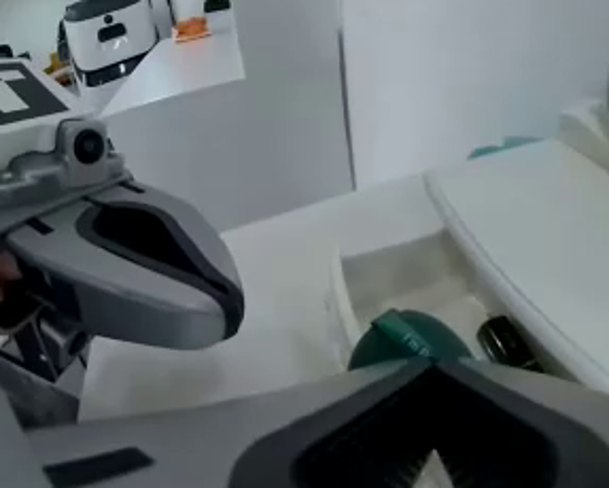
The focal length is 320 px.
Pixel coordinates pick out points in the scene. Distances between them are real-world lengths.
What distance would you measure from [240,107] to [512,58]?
2.195ft

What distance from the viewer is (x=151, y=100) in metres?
0.735

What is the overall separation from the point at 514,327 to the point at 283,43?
0.758 meters

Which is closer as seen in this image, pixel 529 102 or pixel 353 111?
pixel 529 102

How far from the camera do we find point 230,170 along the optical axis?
89.3 centimetres

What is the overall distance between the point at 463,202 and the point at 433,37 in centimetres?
32.7

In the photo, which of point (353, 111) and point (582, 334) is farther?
point (353, 111)

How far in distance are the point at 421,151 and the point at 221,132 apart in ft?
1.721

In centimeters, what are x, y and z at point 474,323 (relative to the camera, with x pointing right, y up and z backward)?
(11.2, -5.9, -20.0)

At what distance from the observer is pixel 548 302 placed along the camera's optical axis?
0.361 ft

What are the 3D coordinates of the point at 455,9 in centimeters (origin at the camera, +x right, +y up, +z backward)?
(15.8, 28.3, -29.2)

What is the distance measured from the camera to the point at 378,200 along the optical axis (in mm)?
323

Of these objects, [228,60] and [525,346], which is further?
[228,60]

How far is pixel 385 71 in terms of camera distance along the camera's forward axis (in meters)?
0.535

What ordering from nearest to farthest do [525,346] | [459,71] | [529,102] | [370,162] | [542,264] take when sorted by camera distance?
[542,264]
[525,346]
[529,102]
[459,71]
[370,162]

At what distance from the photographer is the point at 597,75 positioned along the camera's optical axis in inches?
5.99

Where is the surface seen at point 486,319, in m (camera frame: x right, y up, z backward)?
(0.121, -0.057, -0.198)

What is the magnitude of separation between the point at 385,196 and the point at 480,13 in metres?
0.233

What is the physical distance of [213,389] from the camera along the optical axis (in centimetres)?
22.8

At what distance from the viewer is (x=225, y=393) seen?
223 mm

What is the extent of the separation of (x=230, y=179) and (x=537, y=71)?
0.808 m

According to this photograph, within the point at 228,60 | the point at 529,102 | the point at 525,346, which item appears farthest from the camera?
the point at 228,60

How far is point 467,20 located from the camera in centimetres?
27.8
